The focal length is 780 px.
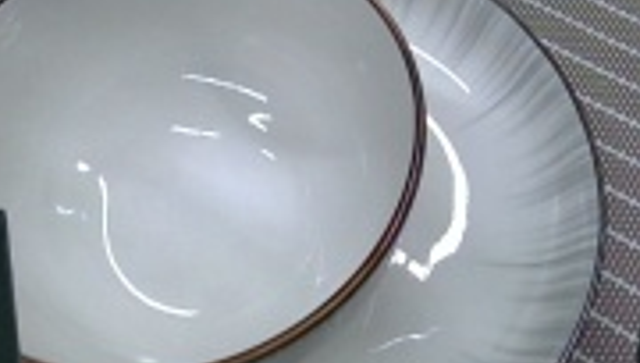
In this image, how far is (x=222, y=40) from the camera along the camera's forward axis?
204 millimetres

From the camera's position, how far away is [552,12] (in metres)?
0.273

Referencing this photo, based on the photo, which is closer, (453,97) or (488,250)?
(488,250)

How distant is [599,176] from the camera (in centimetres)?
20.5

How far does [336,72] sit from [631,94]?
11.4 centimetres

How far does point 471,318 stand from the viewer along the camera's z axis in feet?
0.689

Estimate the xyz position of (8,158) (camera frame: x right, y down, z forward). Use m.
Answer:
(-0.083, -0.006, 0.200)

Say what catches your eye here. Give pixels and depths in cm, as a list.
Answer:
- plate (503, 304): 20.9 cm

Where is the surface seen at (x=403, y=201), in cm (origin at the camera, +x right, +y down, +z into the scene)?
(1.6, 0.4, 15.4)

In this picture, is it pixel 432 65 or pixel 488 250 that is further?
pixel 432 65

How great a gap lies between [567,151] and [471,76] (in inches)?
1.63

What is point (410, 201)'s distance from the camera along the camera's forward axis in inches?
6.10

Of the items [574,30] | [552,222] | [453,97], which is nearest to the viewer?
[552,222]

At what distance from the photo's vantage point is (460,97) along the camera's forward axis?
0.243 meters

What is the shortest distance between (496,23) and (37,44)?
0.132 metres

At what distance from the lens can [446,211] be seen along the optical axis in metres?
0.228

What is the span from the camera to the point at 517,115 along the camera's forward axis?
0.231 metres
